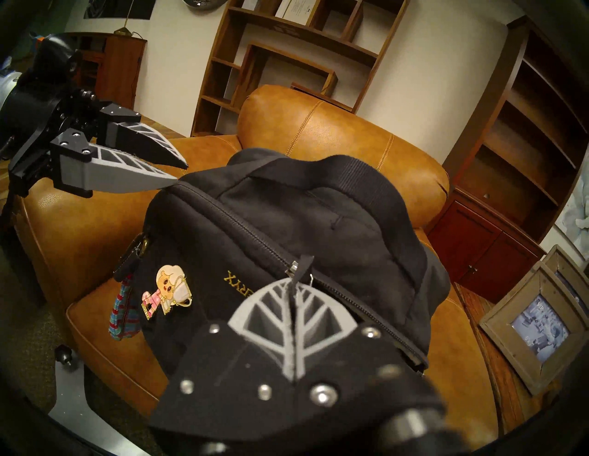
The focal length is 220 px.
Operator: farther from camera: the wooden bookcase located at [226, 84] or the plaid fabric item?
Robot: wooden bookcase
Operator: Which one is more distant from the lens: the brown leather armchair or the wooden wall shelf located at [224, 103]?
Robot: wooden wall shelf
